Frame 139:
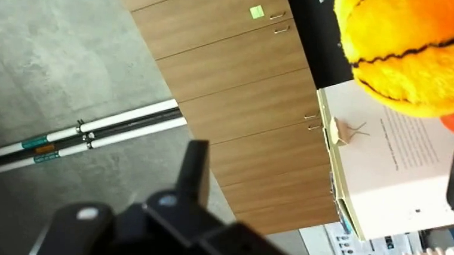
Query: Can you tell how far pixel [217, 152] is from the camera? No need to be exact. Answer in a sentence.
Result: Pixel [217, 152] has a depth from the camera of 3.2 m.
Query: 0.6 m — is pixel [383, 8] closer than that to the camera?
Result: yes
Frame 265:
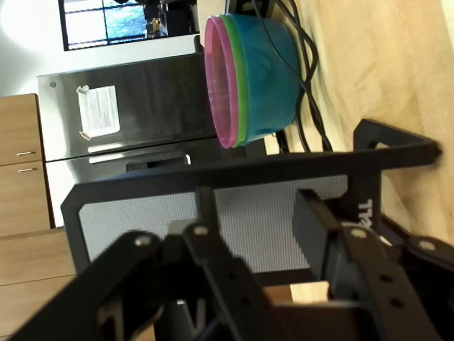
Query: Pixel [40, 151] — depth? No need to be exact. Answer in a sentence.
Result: Pixel [40, 151] sits 2.2 m from the camera.
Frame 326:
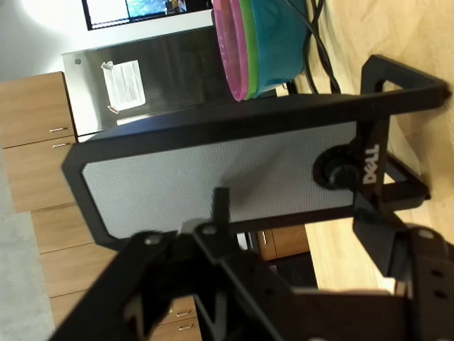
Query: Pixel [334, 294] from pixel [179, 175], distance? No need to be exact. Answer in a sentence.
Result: The vector from pixel [334, 294] to pixel [179, 175] has a length of 0.1 m.
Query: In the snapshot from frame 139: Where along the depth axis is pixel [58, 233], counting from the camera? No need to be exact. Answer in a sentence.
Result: The camera's distance to pixel [58, 233] comes out to 0.1 m.
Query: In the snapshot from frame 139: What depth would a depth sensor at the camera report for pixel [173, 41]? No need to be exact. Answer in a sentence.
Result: The camera's distance to pixel [173, 41] comes out to 2.7 m.
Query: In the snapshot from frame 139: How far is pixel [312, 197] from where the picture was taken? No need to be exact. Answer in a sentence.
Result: In camera coordinates, pixel [312, 197] has a depth of 3.3 m.
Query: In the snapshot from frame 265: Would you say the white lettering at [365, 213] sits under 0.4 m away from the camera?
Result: yes
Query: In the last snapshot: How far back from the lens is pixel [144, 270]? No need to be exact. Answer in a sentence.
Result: Pixel [144, 270] lies at roughly 0.1 m from the camera.
